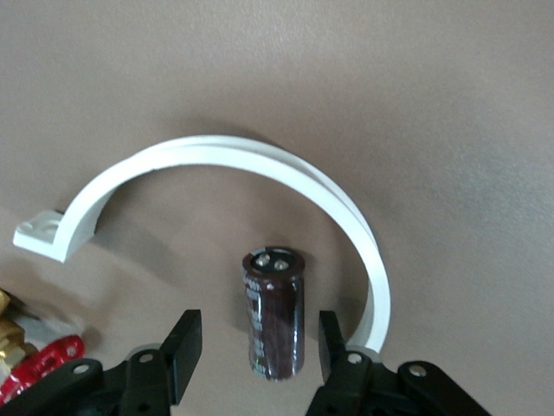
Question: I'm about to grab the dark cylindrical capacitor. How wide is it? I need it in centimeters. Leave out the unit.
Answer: 2.7

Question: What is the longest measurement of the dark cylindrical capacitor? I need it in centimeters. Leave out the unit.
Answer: 6.6

